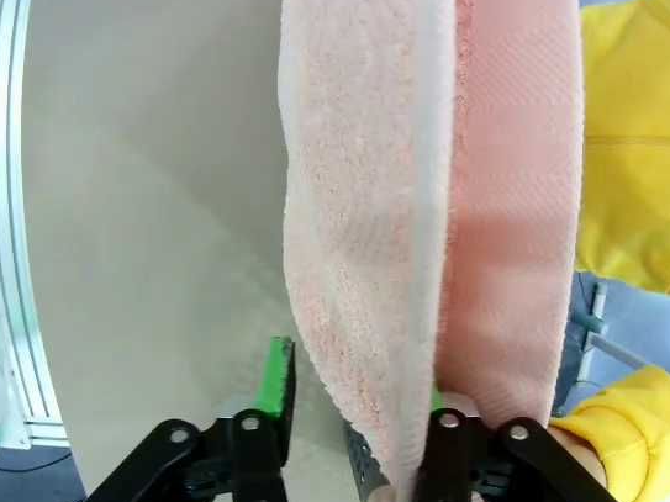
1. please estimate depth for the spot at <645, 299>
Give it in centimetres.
I'd estimate 186.4 centimetres.
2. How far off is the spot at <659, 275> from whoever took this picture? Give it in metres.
It's about 0.393 metres away.
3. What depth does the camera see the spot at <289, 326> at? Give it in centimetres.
49.2 centimetres or so.
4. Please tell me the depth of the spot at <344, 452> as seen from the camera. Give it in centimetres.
Depth: 55.4 centimetres.
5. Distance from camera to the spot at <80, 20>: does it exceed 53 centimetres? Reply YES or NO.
NO
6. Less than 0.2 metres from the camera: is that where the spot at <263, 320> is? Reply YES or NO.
NO
